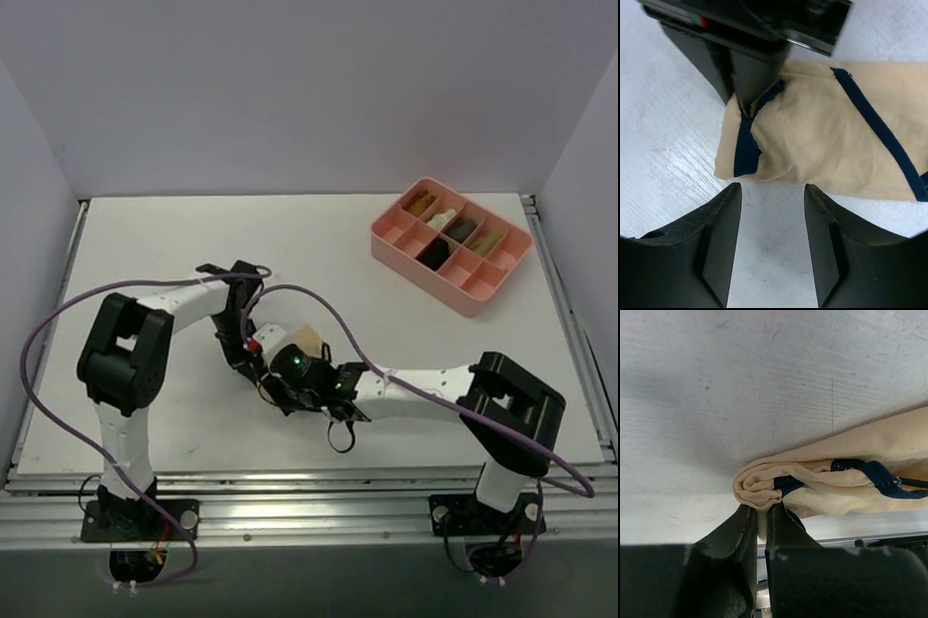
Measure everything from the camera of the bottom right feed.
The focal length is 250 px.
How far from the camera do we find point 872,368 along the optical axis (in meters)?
0.08

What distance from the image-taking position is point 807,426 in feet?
0.34

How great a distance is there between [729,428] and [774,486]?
46 mm

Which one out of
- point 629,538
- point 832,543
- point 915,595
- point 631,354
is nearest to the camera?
point 915,595

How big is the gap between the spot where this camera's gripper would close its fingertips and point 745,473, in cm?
2.9

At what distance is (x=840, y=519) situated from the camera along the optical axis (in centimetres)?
27.0

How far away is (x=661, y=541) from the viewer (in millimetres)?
239

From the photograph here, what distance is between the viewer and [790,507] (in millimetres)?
169

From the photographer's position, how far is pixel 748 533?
0.287 ft

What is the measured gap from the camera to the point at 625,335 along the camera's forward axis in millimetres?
61

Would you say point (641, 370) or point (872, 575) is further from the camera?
point (641, 370)

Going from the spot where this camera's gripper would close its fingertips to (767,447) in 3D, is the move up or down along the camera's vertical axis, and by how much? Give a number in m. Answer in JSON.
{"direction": "up", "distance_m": 0.026}

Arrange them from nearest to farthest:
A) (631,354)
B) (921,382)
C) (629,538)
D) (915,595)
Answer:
1. (915,595)
2. (631,354)
3. (921,382)
4. (629,538)

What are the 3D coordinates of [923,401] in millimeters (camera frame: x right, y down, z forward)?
(61, -25, 101)

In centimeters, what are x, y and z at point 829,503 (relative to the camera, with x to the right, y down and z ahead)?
(3.7, 2.6, 16.6)

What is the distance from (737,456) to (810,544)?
0.189ft

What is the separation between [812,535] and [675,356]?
0.928ft

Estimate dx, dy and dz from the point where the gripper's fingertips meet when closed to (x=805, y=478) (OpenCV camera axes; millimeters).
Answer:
(20, -11, -25)

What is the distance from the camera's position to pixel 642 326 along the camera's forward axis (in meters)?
0.06

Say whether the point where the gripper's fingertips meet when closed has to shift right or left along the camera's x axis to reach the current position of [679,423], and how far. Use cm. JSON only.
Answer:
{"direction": "left", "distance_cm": 3.0}

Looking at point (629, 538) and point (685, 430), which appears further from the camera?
point (629, 538)

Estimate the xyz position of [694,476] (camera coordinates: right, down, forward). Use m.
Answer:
(-0.041, 0.006, 0.129)

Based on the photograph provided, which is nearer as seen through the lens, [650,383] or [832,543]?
[650,383]

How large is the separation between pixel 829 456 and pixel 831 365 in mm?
50

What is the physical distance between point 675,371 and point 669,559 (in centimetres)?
5.7

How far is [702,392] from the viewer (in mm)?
80
